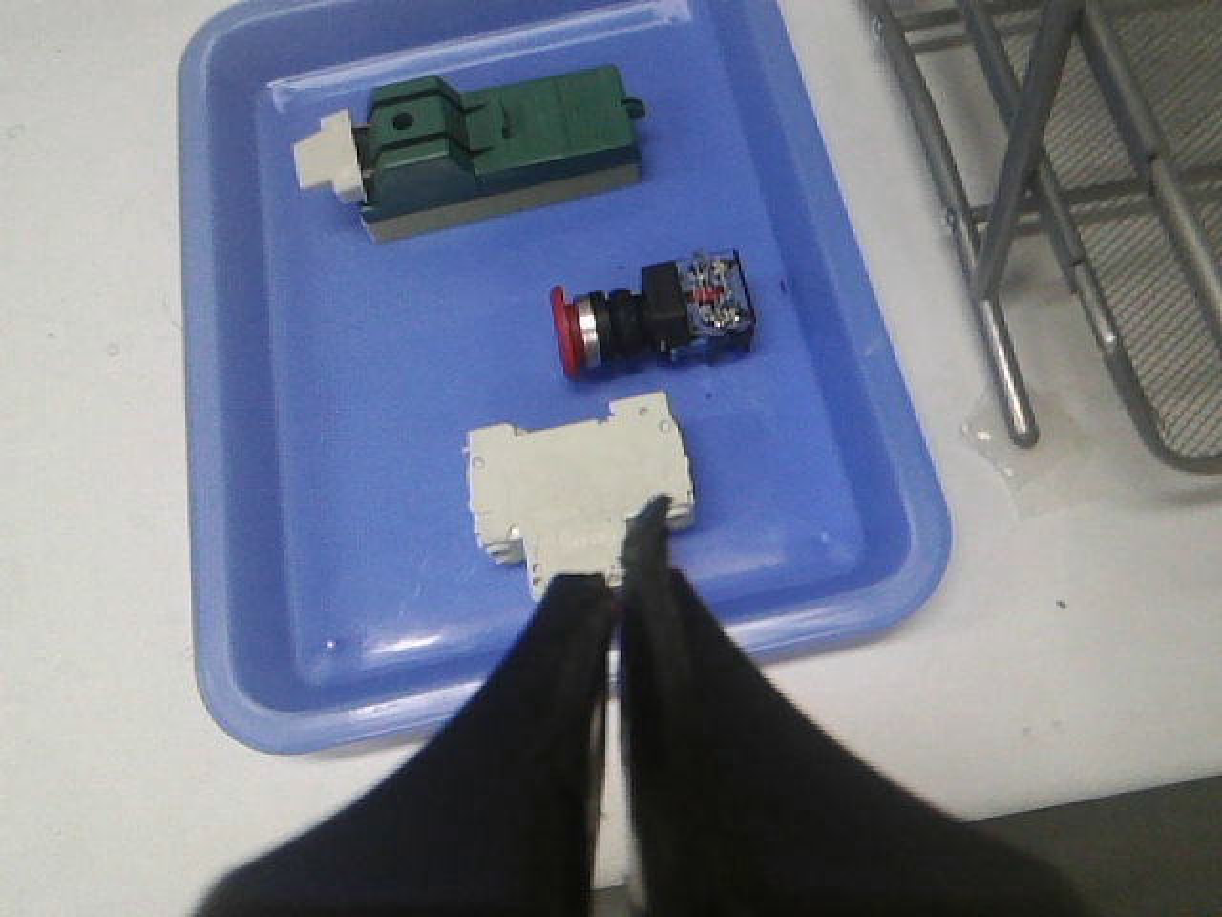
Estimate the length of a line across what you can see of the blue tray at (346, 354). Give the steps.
True size: about 26.7 cm
Opposite edges: (188, 379), (892, 356)
Size in pixels = sqrt((892 - 188)^2 + (379 - 356)^2) = 704 px
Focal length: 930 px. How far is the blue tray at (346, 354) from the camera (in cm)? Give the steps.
Distance = focal length * true size / size in pixels = 930 * 26.7 / 704 = 35.3 cm
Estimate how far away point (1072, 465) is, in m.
0.350
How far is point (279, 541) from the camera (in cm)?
35.9
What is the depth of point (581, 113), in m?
0.385
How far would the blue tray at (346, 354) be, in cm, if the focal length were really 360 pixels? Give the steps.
Distance = focal length * true size / size in pixels = 360 * 26.7 / 704 = 13.7 cm
